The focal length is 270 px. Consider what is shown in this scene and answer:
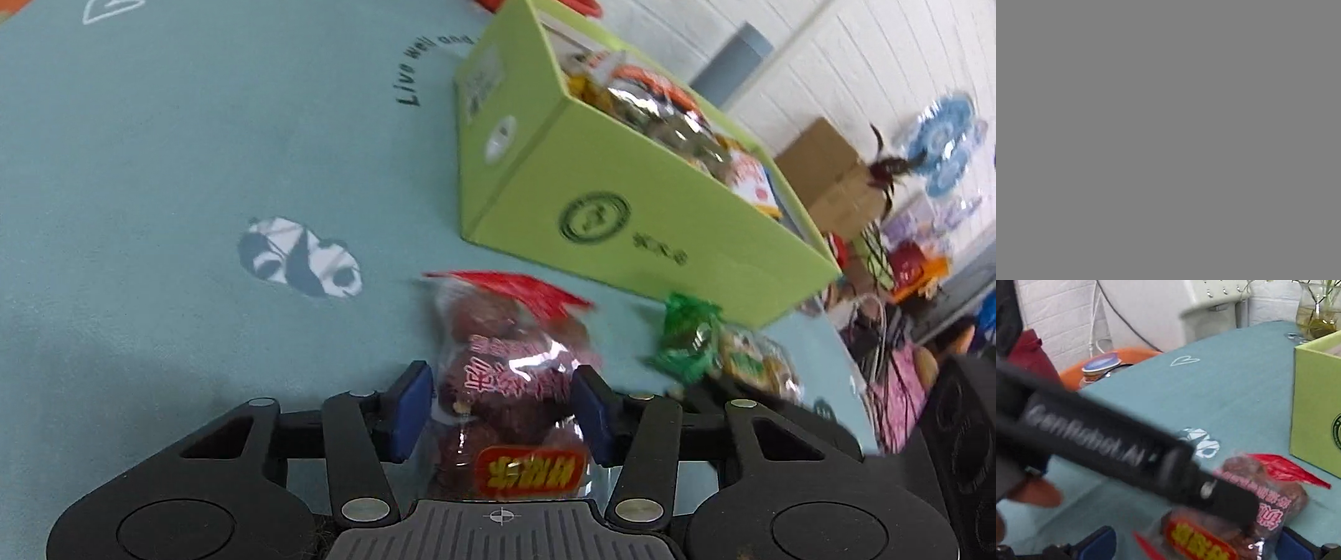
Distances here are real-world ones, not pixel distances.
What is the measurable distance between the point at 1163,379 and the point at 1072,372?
474 mm

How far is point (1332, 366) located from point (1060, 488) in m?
0.231

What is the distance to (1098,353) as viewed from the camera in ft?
3.313

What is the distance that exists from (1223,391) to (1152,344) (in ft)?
1.664

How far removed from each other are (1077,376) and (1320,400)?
0.707 metres

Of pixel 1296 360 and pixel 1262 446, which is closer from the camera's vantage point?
pixel 1296 360

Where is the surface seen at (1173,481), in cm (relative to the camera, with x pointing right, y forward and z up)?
(0.1, 7.5, -1.7)

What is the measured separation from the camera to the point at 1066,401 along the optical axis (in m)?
0.066

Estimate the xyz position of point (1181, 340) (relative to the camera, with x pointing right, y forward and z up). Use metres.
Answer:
(0.030, 0.683, 0.205)

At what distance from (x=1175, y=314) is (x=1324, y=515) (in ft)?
1.981

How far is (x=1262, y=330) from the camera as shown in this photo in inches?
22.56

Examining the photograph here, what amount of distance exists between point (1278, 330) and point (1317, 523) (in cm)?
52.6

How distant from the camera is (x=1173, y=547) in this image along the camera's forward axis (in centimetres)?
14.2

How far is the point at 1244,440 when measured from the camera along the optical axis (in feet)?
0.764

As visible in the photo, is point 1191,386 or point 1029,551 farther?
point 1191,386

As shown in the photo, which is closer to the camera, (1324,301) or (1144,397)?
(1144,397)

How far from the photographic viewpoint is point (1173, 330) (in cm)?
68.4

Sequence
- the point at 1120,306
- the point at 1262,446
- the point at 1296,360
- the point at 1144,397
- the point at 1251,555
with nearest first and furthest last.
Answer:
1. the point at 1251,555
2. the point at 1296,360
3. the point at 1262,446
4. the point at 1144,397
5. the point at 1120,306

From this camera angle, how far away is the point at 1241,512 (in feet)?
0.367

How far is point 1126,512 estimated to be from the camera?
18.6 centimetres

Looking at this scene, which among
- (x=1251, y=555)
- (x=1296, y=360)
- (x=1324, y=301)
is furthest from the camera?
(x=1324, y=301)

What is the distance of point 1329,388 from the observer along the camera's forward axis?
153mm

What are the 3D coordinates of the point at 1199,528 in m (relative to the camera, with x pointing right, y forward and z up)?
(0.016, 0.135, -0.057)
